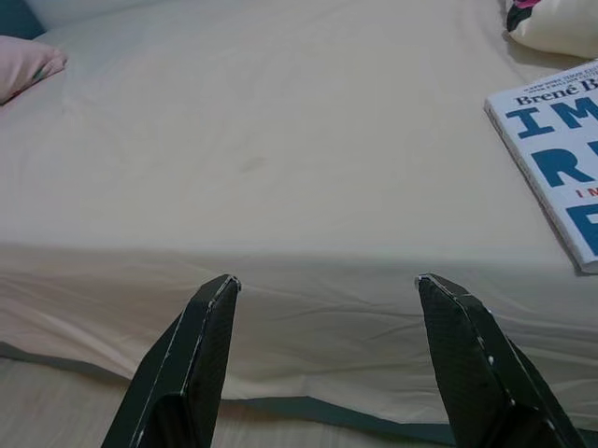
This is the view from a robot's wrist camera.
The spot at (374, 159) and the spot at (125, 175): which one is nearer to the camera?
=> the spot at (374, 159)
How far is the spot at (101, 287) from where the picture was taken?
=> 0.42 m
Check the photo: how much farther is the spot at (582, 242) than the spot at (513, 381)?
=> 0.17 m
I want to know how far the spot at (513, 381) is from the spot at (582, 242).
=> 0.22 m
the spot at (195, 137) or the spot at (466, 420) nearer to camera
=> the spot at (466, 420)
